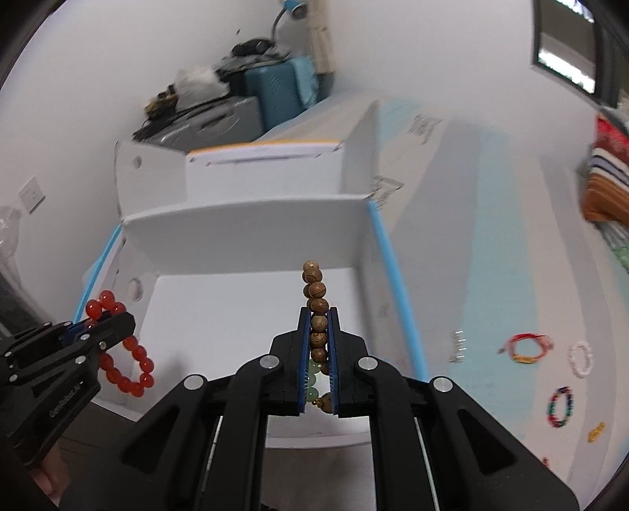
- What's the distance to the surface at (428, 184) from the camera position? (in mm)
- 525 millimetres
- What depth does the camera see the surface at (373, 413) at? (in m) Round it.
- 0.06 metres
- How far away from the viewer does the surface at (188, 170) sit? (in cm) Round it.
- 45 centimetres
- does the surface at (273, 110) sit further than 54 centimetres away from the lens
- Yes
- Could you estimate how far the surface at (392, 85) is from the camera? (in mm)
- 912 millimetres
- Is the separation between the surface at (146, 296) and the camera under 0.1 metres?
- No
